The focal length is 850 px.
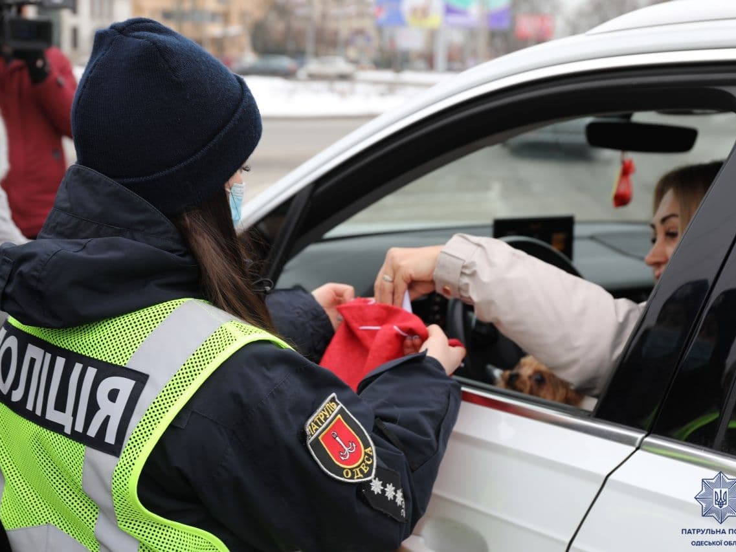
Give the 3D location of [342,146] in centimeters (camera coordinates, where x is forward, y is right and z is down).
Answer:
(191, -6, -29)

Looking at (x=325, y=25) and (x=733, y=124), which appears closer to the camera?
(x=733, y=124)

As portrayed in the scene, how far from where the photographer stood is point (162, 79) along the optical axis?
46.7 inches

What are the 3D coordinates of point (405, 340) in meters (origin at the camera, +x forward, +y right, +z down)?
(1.58, 0.07, 0.12)

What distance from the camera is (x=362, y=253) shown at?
2.60 meters

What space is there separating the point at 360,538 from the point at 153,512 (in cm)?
29

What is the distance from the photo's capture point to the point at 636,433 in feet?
4.26

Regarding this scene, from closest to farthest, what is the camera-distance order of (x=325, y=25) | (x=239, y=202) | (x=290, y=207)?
(x=239, y=202) < (x=290, y=207) < (x=325, y=25)

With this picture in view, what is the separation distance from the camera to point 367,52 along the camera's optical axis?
199 ft

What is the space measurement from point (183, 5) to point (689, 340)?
6931 centimetres

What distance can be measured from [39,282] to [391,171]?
0.96 meters

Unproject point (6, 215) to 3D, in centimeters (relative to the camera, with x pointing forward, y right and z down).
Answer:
(277, -117, -20)

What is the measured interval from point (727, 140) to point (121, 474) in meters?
7.18

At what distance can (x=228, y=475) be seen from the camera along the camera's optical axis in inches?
44.0

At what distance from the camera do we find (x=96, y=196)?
3.98ft

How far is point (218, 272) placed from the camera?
1258 millimetres

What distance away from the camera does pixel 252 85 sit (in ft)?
105

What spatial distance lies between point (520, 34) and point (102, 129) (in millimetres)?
46380

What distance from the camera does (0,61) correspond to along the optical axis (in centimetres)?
394

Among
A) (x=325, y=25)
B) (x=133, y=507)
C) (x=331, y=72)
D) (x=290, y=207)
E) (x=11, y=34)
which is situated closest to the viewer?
(x=133, y=507)

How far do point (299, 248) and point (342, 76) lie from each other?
141 feet

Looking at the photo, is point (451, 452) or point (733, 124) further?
point (733, 124)

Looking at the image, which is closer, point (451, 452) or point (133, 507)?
point (133, 507)
